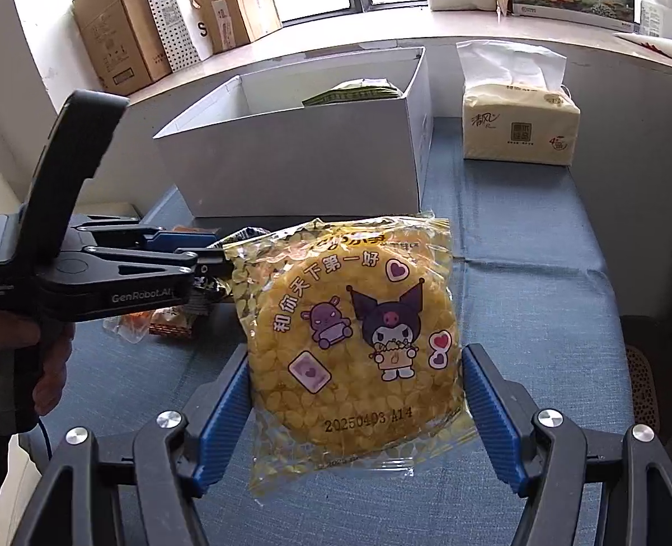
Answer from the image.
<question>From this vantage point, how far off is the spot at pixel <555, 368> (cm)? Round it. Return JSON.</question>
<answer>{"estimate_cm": 19}</answer>
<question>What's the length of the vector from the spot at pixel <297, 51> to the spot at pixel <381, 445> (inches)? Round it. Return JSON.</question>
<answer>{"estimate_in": 21}</answer>
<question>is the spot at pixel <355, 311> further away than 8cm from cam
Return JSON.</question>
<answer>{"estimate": true}</answer>
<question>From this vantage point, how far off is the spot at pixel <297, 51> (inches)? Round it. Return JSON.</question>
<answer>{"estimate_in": 18}</answer>
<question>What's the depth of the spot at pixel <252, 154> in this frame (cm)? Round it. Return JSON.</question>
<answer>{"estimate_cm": 32}</answer>
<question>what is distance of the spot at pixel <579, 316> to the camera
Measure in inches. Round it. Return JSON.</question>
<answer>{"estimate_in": 8}</answer>
